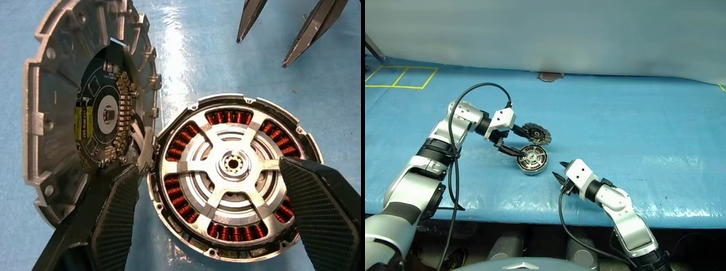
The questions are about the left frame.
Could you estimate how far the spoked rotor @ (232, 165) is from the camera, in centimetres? About 14.1 centimetres from the camera.
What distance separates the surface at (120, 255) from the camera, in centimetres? Roughly 7.9 centimetres.
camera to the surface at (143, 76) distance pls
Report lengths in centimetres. Maybe 12.8 centimetres.
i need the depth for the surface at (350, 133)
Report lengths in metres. About 0.177 metres.
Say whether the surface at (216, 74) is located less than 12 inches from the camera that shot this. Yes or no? Yes
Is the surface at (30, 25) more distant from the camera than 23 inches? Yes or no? No
